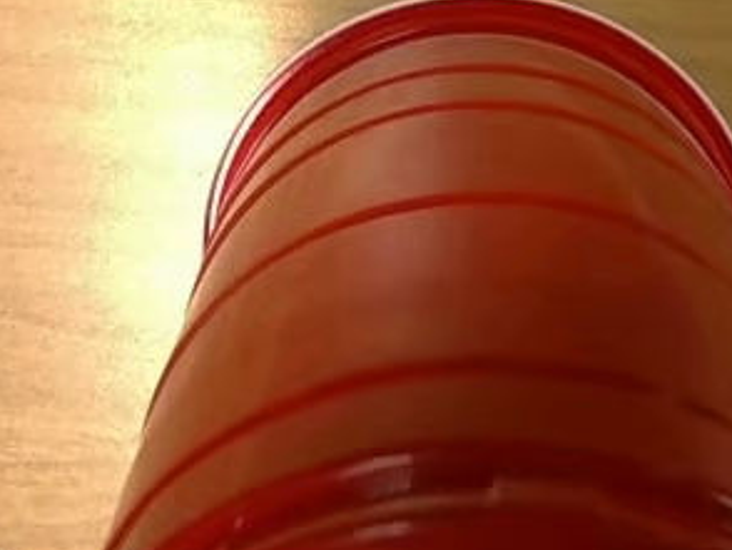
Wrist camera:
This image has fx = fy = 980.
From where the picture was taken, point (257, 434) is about 0.066 metres away.
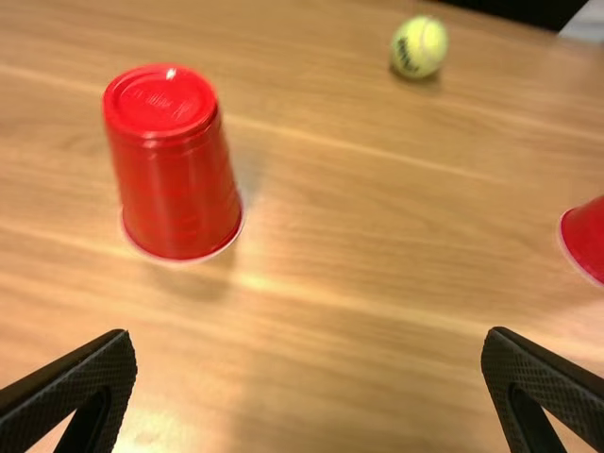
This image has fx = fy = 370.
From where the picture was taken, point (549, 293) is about 0.309 metres away.
